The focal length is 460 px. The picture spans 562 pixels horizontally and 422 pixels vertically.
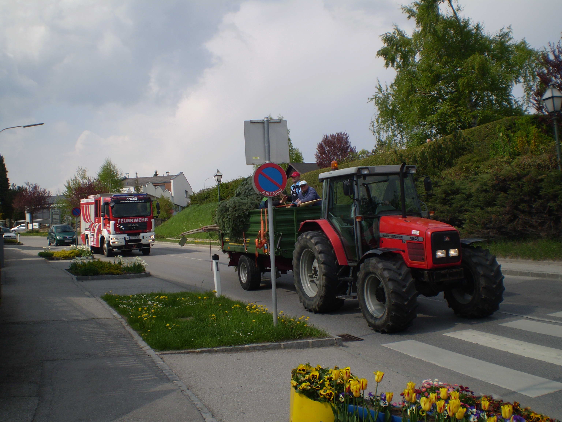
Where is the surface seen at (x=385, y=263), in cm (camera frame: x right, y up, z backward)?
(147, -74, -645)

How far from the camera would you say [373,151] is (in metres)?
36.5

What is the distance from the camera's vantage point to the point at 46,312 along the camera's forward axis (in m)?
7.80

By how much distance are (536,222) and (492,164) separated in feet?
13.6

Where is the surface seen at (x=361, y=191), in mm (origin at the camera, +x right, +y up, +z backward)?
(1308, 315, -7453)

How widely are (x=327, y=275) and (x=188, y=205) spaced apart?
52.8 meters

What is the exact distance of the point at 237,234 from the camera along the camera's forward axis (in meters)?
11.2

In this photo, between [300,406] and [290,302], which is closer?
[300,406]

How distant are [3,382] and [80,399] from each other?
1.01 meters

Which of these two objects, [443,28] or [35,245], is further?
[35,245]

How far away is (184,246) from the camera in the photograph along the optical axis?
30531 mm

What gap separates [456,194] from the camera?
625 inches

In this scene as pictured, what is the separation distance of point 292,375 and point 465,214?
43.0 ft

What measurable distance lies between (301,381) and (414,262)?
13.2 feet

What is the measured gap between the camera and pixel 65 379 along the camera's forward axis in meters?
4.67

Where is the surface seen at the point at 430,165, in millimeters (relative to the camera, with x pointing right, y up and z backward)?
(5924, 1794, -18109)

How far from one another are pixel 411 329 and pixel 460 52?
101 feet

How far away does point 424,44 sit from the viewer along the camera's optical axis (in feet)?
103

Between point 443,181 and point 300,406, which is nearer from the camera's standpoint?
point 300,406

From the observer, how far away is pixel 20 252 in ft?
83.9

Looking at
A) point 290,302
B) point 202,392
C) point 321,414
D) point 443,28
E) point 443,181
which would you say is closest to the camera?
point 321,414

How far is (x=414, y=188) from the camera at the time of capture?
7.65 meters

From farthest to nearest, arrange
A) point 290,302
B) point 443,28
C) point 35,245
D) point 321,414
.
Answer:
point 35,245 > point 443,28 > point 290,302 > point 321,414
